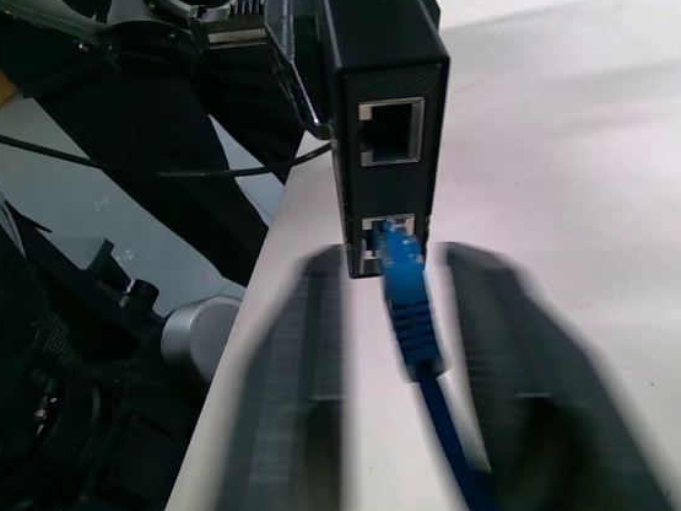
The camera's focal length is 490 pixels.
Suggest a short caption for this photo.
Blue cable at a black device's port
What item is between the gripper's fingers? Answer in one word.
Cable
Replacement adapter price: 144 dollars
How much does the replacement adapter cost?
The replacement adapter costs 144 dollars.
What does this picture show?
A wrist-camera view shows a blue network cable leading to the lower port of a black device above a white surface, with blurry gripper fingers on either side.
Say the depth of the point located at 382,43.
8 centimetres.
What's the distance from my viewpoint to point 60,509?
31 centimetres.
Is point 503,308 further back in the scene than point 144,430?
No.
